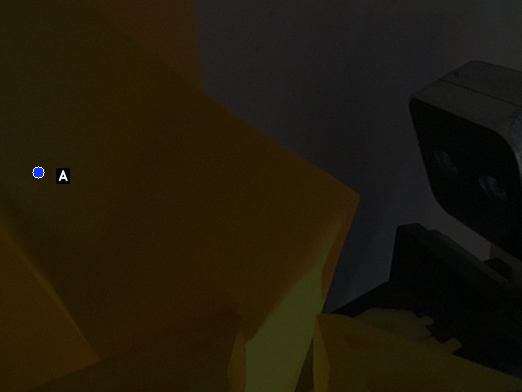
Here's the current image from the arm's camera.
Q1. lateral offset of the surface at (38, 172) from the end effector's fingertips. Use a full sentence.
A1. The lateral offset of the surface at (38, 172) from the gripper fingertips is 3.5 centimetres to the left.

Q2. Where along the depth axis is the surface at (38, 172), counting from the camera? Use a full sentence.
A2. The photo places the surface at (38, 172) at a depth of 7.6 centimetres.

